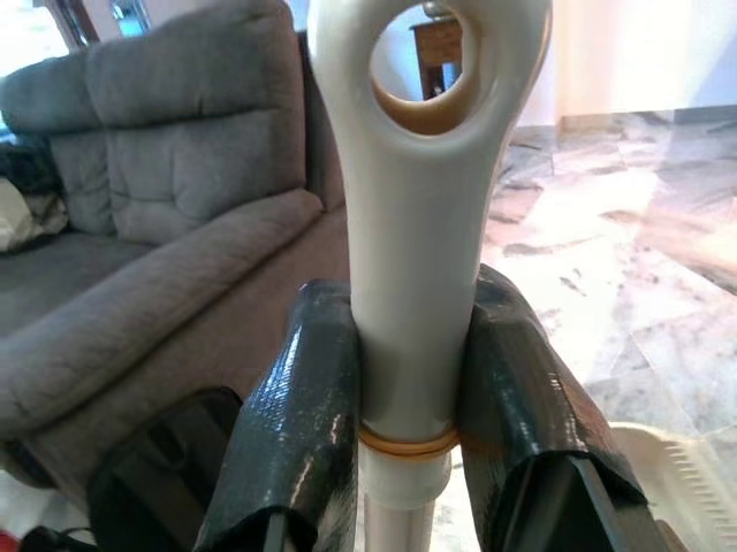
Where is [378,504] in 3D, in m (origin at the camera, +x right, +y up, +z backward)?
(0.001, -0.050, -0.101)

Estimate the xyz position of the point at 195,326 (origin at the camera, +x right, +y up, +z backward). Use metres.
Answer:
(-0.308, -0.090, -0.816)

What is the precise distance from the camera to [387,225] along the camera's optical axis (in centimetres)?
6.7

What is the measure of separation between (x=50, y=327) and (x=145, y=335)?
0.162 metres

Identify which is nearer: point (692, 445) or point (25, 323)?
point (692, 445)

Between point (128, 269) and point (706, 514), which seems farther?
point (128, 269)

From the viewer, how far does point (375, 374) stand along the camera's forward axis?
0.269 ft

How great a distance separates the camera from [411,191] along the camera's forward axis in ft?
0.204

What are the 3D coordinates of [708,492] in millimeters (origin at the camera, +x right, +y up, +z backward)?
(336, -219, -470)

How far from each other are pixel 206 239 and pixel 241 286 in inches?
4.37

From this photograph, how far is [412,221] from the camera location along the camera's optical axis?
65 mm

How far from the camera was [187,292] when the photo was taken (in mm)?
806

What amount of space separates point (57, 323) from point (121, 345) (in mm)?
125

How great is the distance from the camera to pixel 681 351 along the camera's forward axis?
3.614ft

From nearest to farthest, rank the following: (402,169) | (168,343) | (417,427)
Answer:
(402,169), (417,427), (168,343)

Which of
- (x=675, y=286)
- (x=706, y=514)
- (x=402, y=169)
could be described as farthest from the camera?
(x=675, y=286)

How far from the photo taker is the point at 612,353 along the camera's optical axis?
1.145m

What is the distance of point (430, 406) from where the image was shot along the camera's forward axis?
84mm

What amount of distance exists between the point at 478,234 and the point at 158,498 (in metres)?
0.848

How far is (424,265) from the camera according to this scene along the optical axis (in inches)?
2.67

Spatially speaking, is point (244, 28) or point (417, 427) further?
point (244, 28)

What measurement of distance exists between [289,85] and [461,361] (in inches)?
38.39

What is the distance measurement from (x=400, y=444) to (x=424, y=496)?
2.4 centimetres
